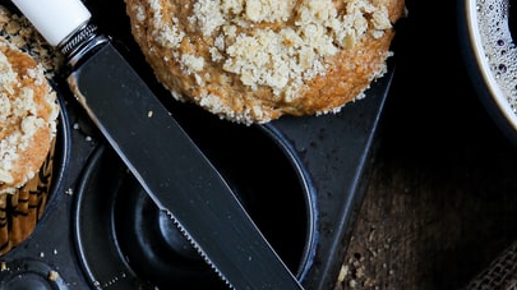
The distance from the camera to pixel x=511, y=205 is 54.0 cm.
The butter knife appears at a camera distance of 50.3 cm.
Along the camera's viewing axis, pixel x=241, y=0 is 48.6 cm out.
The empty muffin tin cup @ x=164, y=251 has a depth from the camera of 54.9 cm.
